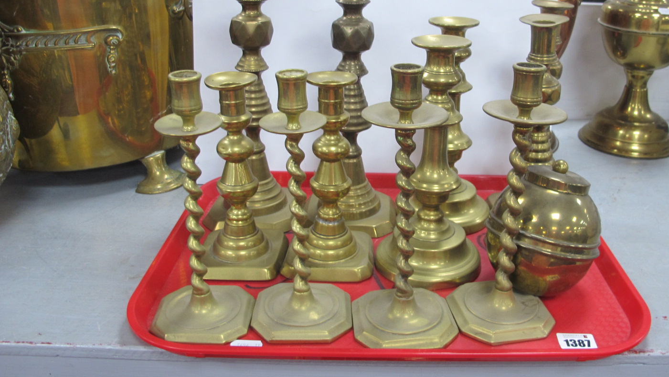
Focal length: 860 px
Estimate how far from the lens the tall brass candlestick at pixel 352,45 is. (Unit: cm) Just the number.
87.3
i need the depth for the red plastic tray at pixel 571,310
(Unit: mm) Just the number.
791
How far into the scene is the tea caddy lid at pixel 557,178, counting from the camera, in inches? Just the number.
30.4
